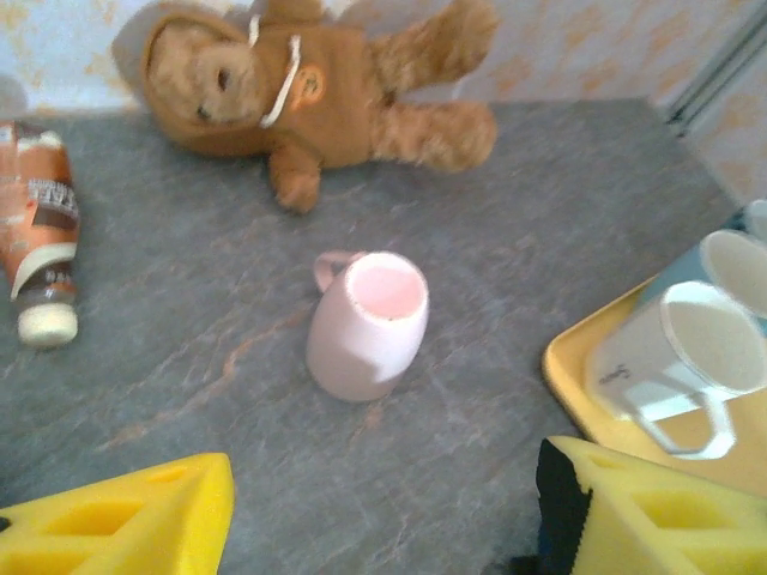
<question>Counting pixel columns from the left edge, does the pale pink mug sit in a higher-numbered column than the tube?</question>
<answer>yes</answer>
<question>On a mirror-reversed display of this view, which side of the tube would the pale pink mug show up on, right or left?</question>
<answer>left</answer>
